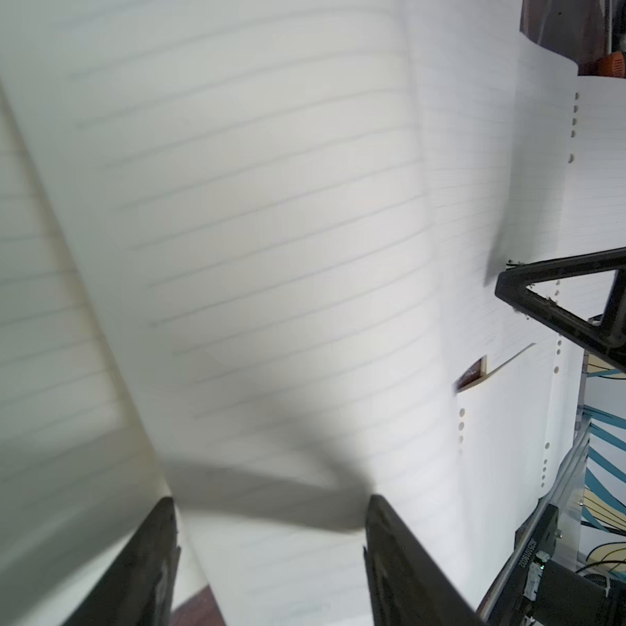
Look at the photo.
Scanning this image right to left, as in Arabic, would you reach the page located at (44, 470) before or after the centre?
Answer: after
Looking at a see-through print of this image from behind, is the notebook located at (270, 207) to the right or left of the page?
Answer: left
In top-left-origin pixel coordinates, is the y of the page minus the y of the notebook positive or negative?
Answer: positive
